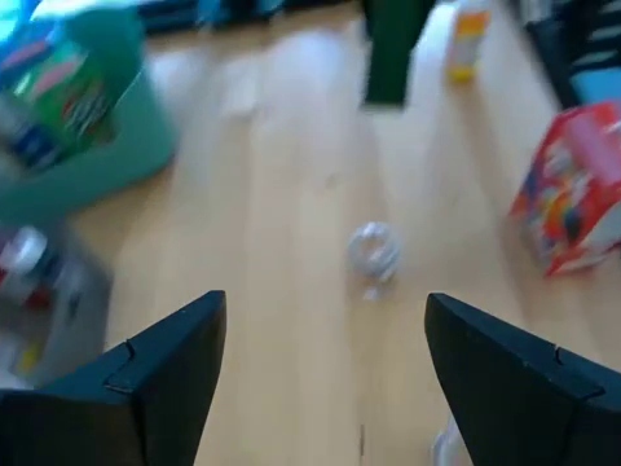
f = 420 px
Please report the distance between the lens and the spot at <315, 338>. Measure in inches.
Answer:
14.3
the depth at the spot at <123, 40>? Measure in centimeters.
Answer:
45.7
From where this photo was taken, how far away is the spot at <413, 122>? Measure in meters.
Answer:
0.471
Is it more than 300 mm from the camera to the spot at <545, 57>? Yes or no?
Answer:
yes
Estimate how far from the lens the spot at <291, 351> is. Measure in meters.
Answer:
0.359
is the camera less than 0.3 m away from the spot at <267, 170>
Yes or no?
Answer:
no
